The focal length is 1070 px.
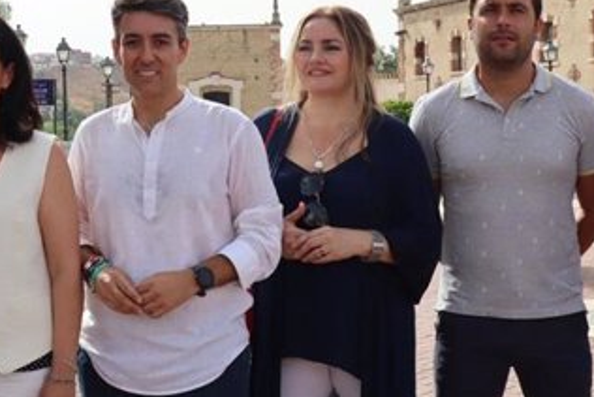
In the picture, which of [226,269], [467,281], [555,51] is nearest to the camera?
[226,269]

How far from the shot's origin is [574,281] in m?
3.89

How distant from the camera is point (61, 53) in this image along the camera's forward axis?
2818cm

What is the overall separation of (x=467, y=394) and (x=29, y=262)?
1.64 m

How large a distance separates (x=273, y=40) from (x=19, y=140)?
5503 cm

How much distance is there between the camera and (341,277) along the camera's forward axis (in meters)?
3.62

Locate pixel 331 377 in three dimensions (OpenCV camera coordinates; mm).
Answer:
(117, 609, 3733)

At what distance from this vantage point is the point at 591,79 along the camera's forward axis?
131 feet

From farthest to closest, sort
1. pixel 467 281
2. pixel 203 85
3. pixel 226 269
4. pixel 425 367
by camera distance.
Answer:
pixel 203 85, pixel 425 367, pixel 467 281, pixel 226 269

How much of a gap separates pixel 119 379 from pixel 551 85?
1.86 metres

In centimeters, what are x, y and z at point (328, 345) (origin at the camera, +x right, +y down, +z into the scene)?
(10, 49, 361)

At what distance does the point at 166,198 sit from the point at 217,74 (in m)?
54.5

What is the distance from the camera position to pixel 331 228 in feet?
11.6

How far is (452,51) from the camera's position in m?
46.4

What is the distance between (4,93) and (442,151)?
5.18ft

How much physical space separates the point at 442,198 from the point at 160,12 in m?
1.29

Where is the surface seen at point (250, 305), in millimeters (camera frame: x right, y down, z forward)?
(-153, 351, 3546)

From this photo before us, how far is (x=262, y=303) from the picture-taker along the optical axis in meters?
3.66

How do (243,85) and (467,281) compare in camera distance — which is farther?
(243,85)

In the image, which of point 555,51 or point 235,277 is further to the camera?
point 555,51

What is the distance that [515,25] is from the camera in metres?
3.86

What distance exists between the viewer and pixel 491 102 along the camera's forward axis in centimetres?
389

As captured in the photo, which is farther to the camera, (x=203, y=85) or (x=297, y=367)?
(x=203, y=85)
